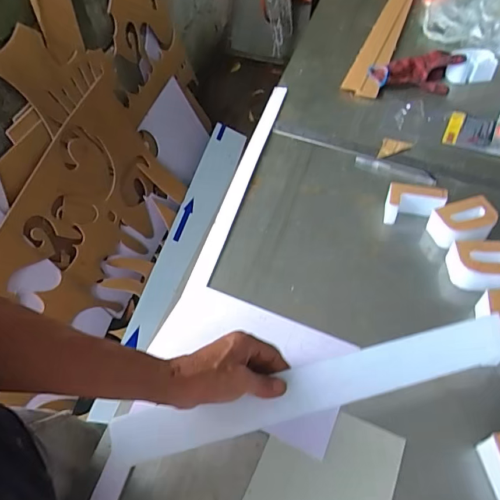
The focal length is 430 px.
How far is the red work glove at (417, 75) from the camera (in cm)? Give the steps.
Opposite edges: (368, 73), (466, 59)
Actual size ~ 20.1 cm
Size in the image = sqrt((466 - 368)**2 + (73 - 59)**2) = 99 px
Distance from the camera = focal length * actual size / size in the image = 430 * 20.1 / 99 = 87.3 cm
